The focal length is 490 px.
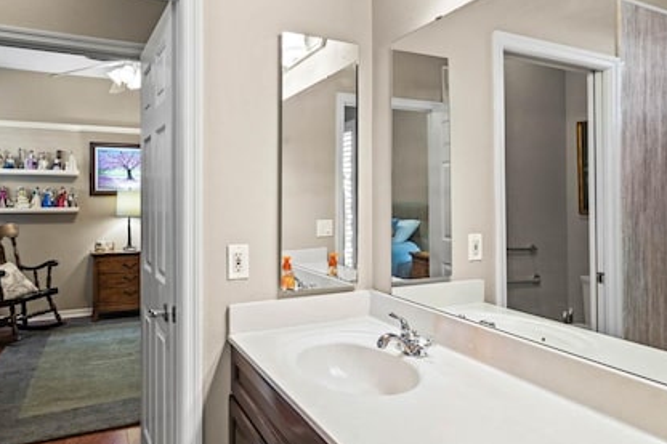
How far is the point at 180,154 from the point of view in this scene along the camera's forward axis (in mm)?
1602

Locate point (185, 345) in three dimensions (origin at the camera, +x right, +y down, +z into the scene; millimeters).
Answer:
(-487, 403, 1617)

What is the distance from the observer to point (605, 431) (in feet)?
3.16

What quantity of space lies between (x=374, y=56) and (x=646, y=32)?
106 centimetres

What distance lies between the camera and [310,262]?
180 centimetres

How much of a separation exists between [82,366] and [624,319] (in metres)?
3.94

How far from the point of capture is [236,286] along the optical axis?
1683mm

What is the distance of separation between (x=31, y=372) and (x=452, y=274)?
3571 mm

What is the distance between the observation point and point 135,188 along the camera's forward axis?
17.7 ft

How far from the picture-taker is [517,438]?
0.93 metres

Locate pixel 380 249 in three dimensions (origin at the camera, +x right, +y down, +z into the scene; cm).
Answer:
(18, 10, 188)

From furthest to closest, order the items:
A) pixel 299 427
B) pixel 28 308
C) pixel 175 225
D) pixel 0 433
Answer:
pixel 28 308, pixel 0 433, pixel 175 225, pixel 299 427

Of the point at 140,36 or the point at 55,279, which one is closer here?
the point at 140,36

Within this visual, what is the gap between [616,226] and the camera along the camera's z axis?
3.53ft

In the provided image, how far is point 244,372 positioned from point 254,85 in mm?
947

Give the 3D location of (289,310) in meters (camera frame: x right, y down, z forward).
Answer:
(-0.16, 0.31, 1.75)

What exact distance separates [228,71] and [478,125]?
837mm

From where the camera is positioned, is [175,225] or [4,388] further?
[4,388]

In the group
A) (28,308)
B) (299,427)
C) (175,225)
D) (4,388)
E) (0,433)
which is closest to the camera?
(299,427)

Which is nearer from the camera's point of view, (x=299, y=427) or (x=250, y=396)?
(x=299, y=427)

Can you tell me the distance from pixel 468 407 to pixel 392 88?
116cm

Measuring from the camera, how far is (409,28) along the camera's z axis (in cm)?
169

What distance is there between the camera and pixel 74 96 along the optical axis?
5.31 meters
